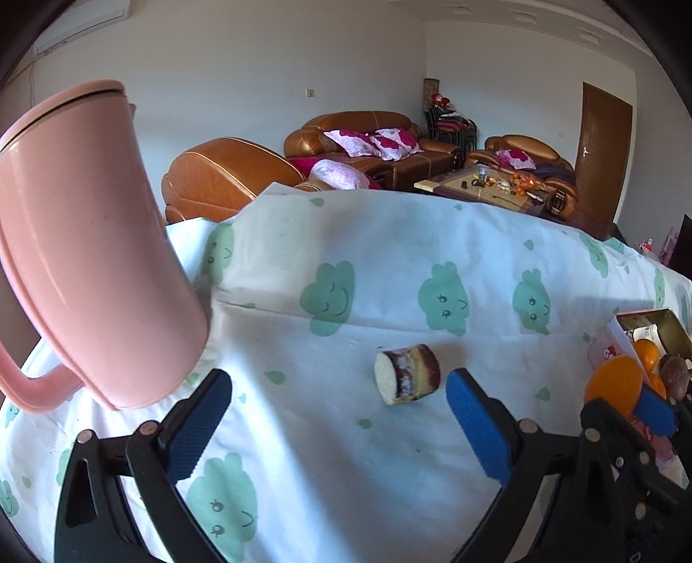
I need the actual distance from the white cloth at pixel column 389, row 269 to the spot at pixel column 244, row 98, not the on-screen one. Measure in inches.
approx. 92.2 inches
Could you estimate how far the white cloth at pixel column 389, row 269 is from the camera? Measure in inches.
approx. 8.5 inches
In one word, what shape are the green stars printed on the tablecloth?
Clouds
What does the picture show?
A wrist-camera view of black gripper jaws over a patterned tablecloth with a small cylindrical item and a large pink mug, in a living room with brown leather sofas.
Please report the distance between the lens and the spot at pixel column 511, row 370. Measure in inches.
approx. 6.4 inches
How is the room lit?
Dim, uneven indoor light
